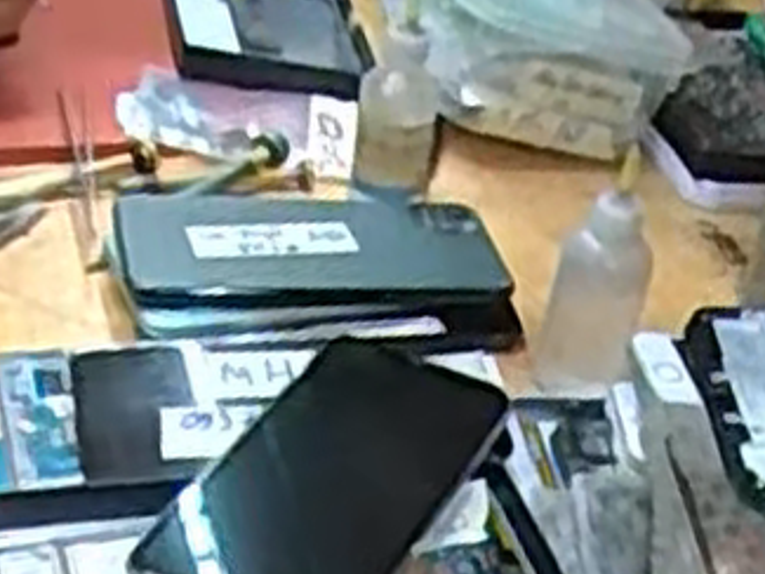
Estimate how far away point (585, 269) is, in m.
0.625
